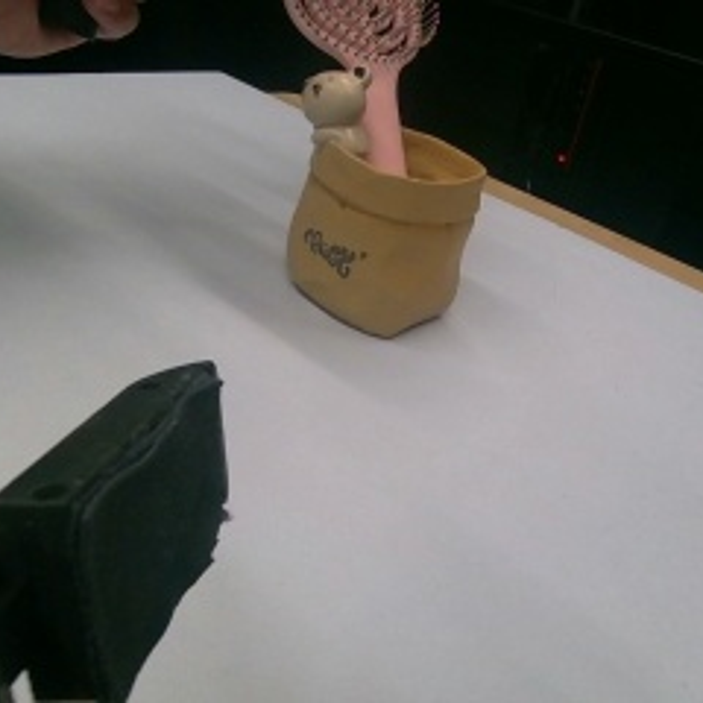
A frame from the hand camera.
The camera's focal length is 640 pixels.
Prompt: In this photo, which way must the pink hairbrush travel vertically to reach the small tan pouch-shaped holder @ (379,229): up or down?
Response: down

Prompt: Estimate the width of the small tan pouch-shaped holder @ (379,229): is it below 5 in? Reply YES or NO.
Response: YES

